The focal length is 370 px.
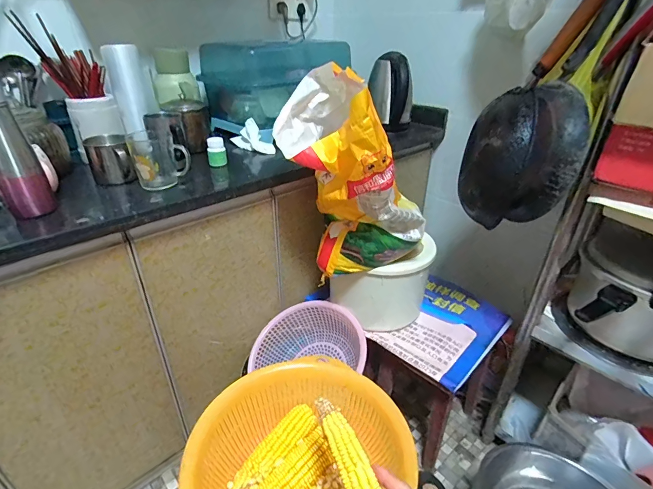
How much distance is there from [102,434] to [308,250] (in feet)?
2.18

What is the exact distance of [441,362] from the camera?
3.027 feet

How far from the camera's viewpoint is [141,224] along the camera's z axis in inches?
27.73

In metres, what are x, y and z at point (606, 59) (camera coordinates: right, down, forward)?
(0.478, -0.316, 0.633)

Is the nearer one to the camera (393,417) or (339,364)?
(393,417)

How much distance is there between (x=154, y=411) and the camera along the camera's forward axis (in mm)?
926

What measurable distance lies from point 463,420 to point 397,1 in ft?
5.17

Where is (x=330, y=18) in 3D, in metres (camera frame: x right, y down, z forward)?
(0.017, -0.878, 1.438)

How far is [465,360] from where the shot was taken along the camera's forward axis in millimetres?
953

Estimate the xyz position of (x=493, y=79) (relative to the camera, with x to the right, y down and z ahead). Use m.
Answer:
(0.480, -0.476, 1.065)

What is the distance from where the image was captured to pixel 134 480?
1.00 metres

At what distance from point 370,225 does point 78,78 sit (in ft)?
2.47

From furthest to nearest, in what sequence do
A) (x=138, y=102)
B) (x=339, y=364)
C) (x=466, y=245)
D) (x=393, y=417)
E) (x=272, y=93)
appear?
(x=466, y=245)
(x=272, y=93)
(x=138, y=102)
(x=339, y=364)
(x=393, y=417)

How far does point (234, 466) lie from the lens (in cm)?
57.2

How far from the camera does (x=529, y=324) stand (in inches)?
36.06

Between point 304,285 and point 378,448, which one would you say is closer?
point 378,448

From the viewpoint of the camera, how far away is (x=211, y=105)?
1.17 m

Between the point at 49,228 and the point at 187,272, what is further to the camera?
the point at 187,272

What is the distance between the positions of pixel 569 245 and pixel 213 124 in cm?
102.5

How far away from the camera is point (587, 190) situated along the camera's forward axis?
70.0cm

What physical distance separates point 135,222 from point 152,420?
1.788ft

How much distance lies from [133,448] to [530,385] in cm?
133.5

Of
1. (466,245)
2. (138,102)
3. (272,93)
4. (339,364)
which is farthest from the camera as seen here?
(466,245)
